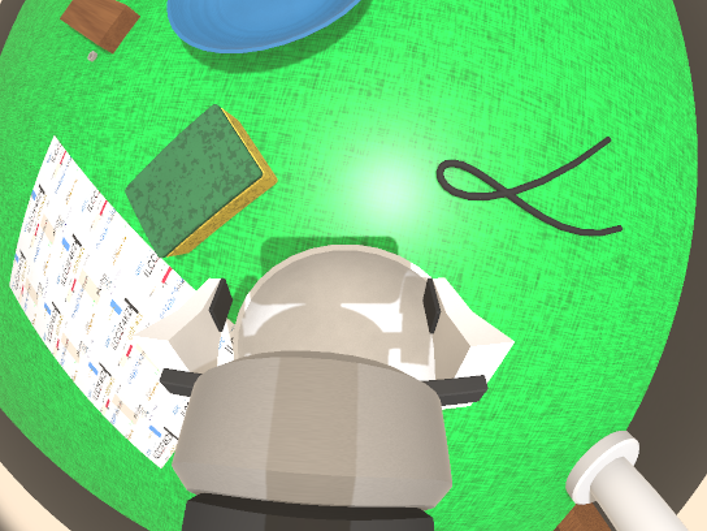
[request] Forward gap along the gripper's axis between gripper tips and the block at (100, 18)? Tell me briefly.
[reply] Something like 17.8 centimeters.
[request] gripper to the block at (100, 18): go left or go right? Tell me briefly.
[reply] For the block at (100, 18), it's left.
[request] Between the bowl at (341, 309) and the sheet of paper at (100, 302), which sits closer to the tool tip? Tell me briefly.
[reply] It would be the bowl.
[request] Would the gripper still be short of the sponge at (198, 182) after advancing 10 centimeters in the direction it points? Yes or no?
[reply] no
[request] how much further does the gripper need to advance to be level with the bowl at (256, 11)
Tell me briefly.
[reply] 16.5 centimeters in the pointing direction.
